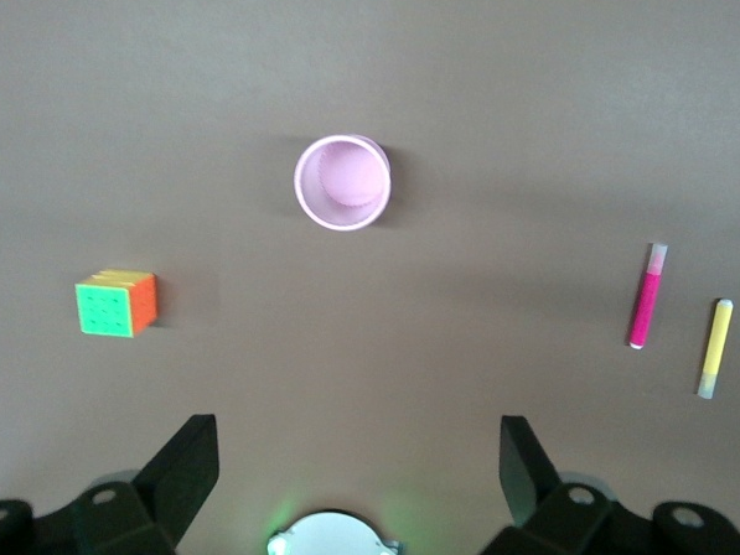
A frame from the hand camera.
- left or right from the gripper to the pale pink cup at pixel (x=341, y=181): left
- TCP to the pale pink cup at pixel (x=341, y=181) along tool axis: 38.9 centimetres
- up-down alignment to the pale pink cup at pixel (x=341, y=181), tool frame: up 12.2 centimetres
